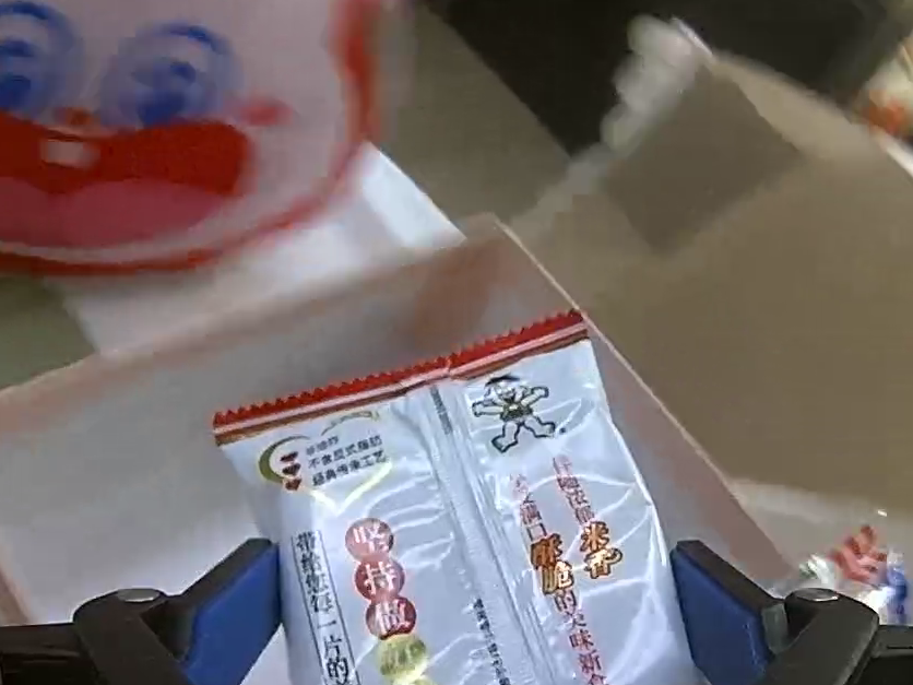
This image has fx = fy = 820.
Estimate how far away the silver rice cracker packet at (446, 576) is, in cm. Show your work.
Actual size: about 6.7 cm
Opposite edges: (285, 625), (657, 514)
Apparent size = sqrt((657 - 285)^2 + (625 - 514)^2) = 388 px
Depth = focal length * actual size / apparent size = 820 * 6.7 / 388 = 14.2 cm
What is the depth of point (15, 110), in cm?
19.7
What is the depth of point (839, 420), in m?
0.48
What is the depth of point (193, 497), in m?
0.23
